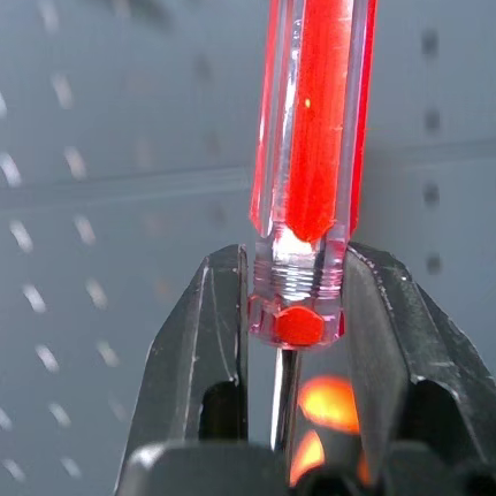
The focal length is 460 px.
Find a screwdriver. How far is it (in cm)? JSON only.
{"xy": [305, 197], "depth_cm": 9.7}
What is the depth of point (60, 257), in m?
0.164
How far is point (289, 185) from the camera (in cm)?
9.8
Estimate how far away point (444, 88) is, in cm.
15.5
